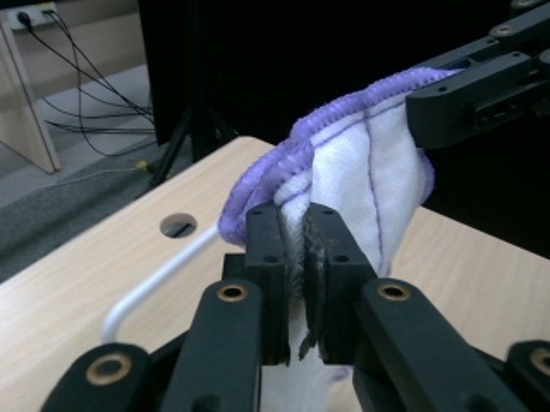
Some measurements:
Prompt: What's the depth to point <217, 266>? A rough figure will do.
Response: 44 cm.

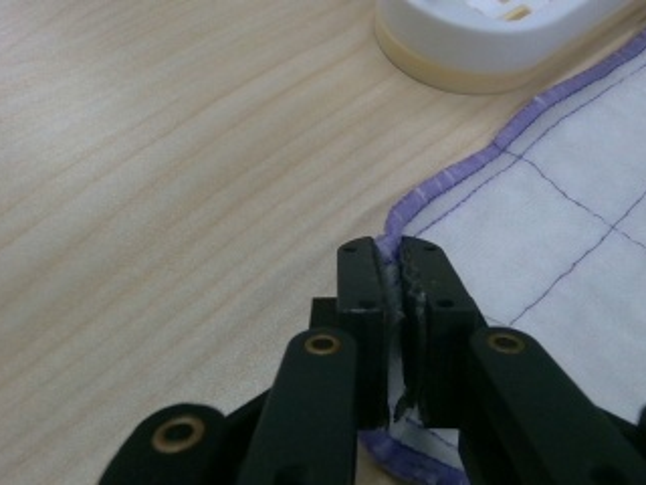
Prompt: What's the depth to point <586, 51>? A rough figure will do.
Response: 15 cm.

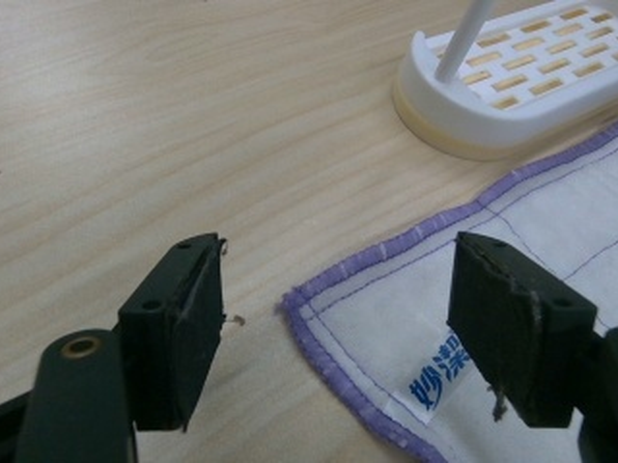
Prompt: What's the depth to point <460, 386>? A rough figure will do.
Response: 13 cm.

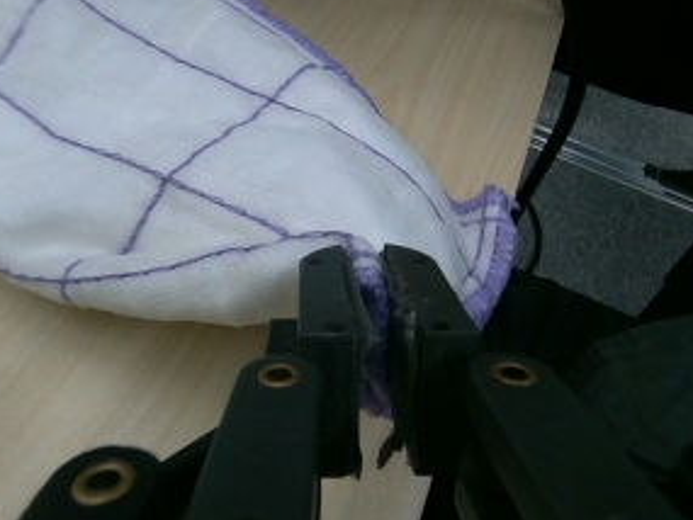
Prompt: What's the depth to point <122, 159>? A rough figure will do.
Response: 13 cm.

